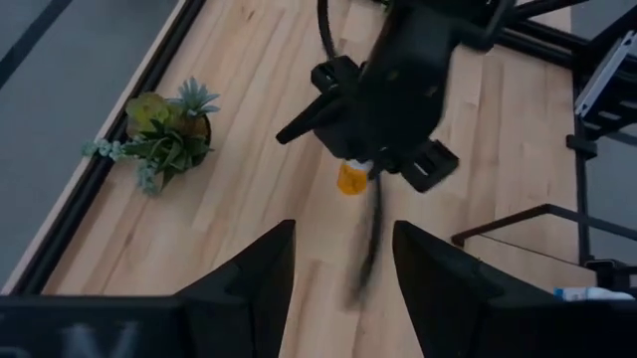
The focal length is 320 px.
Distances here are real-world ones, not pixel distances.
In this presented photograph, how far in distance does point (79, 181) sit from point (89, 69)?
130.0 centimetres

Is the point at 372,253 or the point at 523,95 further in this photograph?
the point at 523,95

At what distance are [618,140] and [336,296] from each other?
2.034m

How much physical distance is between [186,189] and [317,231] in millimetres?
192

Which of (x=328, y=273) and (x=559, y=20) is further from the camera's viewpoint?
(x=559, y=20)

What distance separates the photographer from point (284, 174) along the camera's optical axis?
0.482 m

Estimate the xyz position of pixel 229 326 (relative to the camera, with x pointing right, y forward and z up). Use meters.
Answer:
(-0.013, 0.046, -0.021)

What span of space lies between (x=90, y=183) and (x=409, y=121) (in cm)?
41.8

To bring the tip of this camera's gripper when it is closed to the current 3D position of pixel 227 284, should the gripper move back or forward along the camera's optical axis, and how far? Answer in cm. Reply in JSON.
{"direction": "back", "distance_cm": 4.8}

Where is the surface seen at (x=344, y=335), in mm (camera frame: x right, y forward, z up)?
(32, 419, -200)

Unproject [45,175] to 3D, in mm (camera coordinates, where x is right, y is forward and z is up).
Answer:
(-1053, 1219, 26)

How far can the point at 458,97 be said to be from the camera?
58.5cm

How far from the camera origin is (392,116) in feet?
0.695

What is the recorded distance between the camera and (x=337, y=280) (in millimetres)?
442

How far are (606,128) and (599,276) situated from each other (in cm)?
48.2

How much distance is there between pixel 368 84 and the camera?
20.0 cm

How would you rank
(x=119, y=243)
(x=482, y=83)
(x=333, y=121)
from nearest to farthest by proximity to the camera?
(x=333, y=121) → (x=119, y=243) → (x=482, y=83)

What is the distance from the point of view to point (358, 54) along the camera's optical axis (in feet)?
1.918

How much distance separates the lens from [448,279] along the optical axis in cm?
7.3

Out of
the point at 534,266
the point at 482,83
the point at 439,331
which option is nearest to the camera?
the point at 439,331

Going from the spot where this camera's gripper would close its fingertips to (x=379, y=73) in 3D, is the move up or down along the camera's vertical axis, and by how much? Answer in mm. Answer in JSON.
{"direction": "up", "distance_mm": 85}

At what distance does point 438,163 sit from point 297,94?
1.014 ft

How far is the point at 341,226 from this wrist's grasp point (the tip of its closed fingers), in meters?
0.363

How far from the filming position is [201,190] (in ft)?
1.487

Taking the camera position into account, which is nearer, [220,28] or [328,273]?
[328,273]

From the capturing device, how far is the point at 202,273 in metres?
0.417

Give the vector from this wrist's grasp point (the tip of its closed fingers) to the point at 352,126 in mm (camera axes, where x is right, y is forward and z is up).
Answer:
(17, 158, 65)
